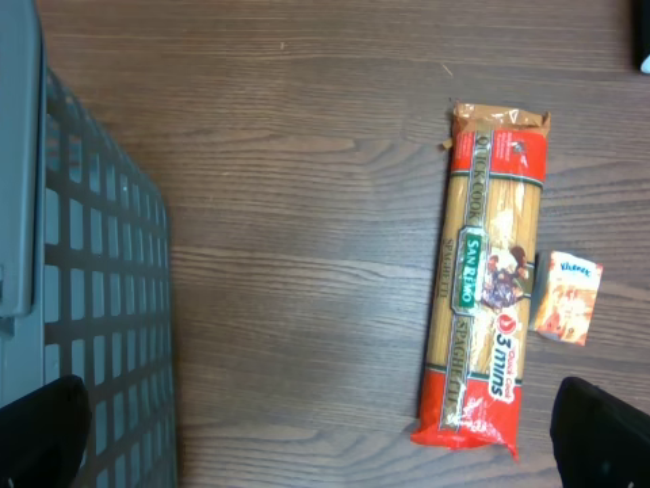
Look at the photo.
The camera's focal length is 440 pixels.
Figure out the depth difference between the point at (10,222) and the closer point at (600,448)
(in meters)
Around 0.086 meters.

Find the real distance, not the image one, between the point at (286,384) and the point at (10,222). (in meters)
Around 0.305 meters.

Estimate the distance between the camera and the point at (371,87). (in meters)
Around 0.454 meters.

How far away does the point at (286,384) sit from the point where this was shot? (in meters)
Around 0.420 meters.

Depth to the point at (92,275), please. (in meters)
Around 0.250 meters.

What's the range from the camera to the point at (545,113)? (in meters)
Around 0.444 meters.

